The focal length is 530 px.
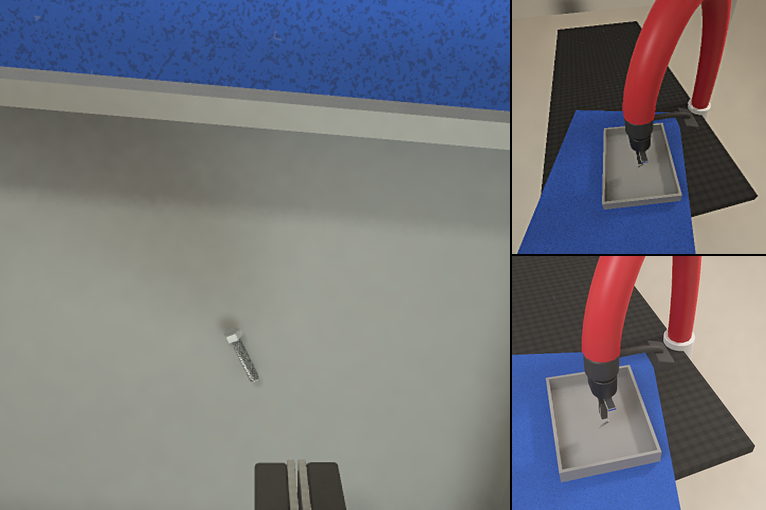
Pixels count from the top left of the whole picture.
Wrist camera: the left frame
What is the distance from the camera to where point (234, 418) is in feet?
0.708

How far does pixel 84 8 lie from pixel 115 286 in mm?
92

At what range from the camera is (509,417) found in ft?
0.700

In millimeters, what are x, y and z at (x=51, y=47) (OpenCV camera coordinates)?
(-64, -65, 167)

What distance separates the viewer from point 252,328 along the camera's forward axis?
200mm

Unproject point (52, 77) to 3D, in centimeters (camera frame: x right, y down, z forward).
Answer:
(-5.7, -5.0, 15.2)

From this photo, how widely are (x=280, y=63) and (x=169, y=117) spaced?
48mm

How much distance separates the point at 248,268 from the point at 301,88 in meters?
0.064

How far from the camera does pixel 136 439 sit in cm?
22.1

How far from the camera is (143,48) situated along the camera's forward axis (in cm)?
16.7

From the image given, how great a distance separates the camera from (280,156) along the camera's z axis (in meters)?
0.176

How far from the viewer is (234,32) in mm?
165

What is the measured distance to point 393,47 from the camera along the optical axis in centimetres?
16.6

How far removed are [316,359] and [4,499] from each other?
0.152 meters

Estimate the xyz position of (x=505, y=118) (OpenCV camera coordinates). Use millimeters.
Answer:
(70, -38, 149)

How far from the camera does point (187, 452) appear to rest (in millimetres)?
223
